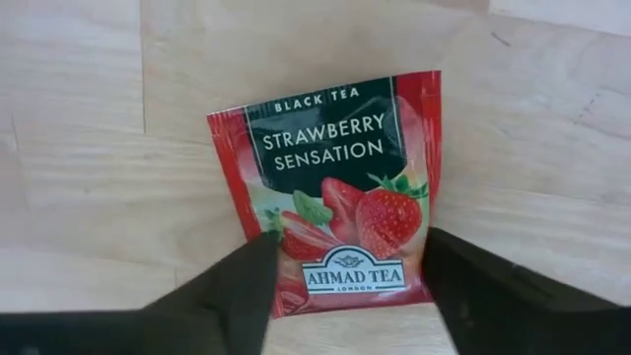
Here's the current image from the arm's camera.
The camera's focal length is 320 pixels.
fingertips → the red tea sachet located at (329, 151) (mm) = 43
